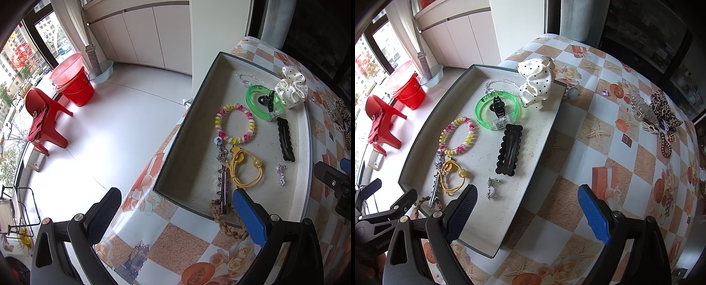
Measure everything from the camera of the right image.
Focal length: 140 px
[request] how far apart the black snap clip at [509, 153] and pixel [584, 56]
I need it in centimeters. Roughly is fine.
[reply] Roughly 36 cm.
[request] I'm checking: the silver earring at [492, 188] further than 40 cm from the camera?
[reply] No.
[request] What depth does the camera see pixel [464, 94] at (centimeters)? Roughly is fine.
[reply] Roughly 25 cm.
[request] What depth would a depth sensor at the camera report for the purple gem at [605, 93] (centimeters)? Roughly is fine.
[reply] Roughly 25 cm.
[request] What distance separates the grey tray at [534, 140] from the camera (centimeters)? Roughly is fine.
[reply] Roughly 21 cm.
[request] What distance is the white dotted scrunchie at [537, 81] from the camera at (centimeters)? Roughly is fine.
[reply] Roughly 17 cm.
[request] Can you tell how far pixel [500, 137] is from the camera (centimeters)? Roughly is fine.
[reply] Roughly 21 cm.
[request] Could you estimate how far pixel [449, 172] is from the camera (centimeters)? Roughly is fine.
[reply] Roughly 19 cm.
